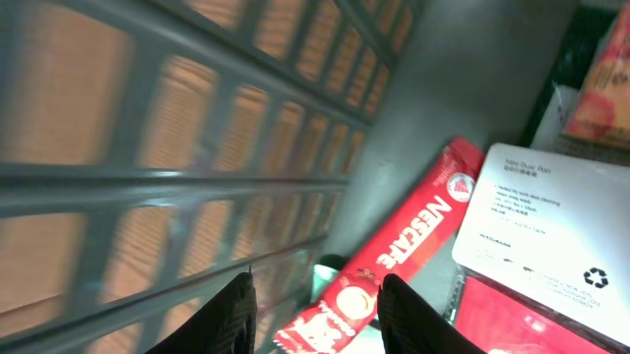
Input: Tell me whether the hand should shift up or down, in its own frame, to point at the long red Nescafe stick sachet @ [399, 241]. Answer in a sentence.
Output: For pointing at the long red Nescafe stick sachet @ [399, 241], the required vertical shift in the gripper's frame is down.
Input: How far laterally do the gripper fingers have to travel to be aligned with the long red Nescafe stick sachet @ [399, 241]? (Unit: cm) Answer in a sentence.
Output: The lateral offset of the long red Nescafe stick sachet @ [399, 241] from the gripper fingertips is 4.9cm to the right.
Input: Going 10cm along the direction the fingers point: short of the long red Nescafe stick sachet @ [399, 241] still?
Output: No
